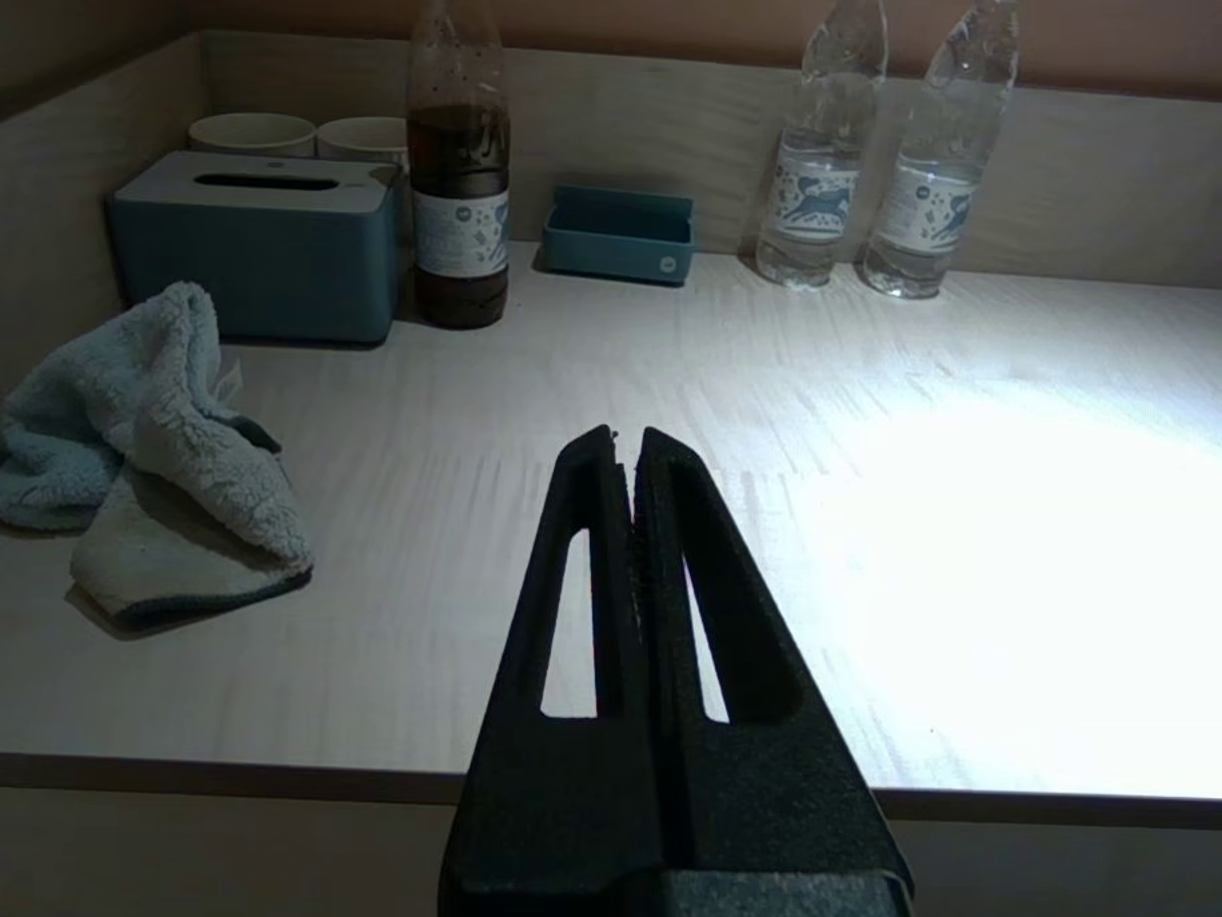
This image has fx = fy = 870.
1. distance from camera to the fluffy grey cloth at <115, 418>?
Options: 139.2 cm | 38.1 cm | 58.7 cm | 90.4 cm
38.1 cm
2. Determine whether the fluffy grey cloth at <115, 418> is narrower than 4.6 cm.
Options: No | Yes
No
